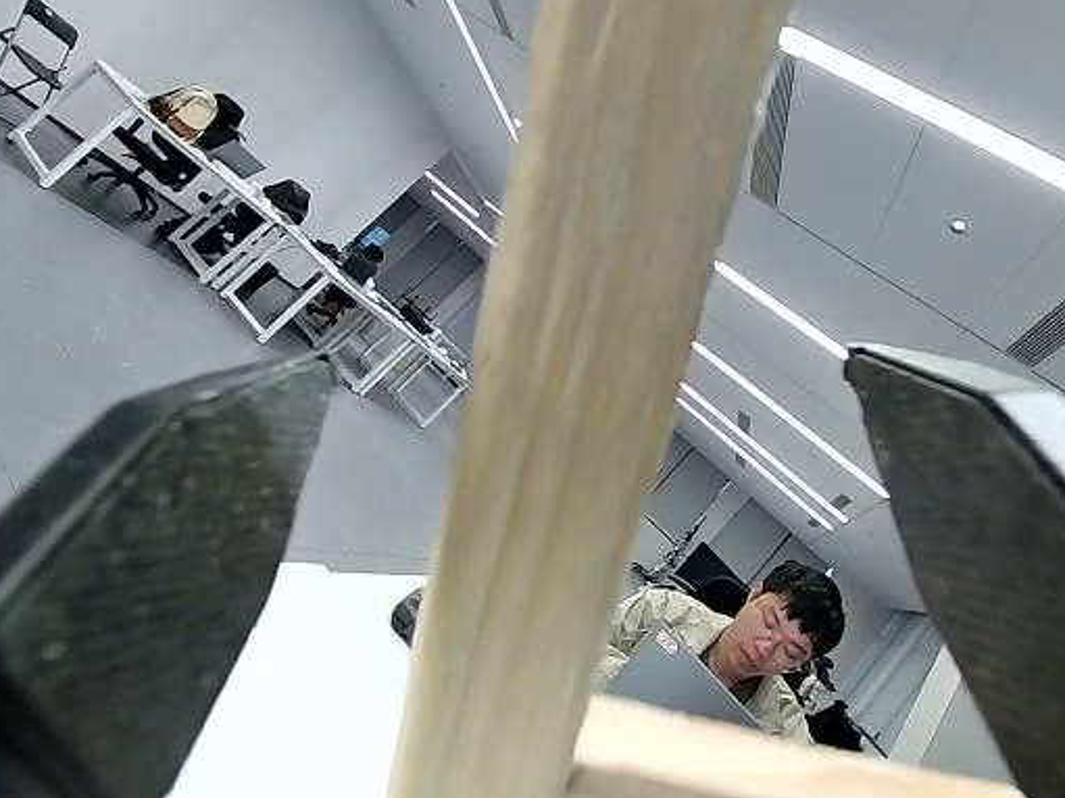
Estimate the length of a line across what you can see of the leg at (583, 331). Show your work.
Real size ≈ 2.4 cm
Edge pixels: (480, 311), (689, 353)
Size in the image = √((689 - 480)² + (353 - 311)²) = 213 px
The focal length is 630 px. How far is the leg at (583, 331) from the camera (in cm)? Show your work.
Distance from the camera = focal length × real size / size in the image = 630 × 2.4 / 213 = 7.1 cm
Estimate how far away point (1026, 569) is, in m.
0.06
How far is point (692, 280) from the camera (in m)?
0.07
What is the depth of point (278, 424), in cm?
8.0
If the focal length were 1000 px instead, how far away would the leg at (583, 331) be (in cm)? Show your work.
Distance from the camera = focal length × real size / size in the image = 1000 × 2.4 / 213 = 11.3 cm
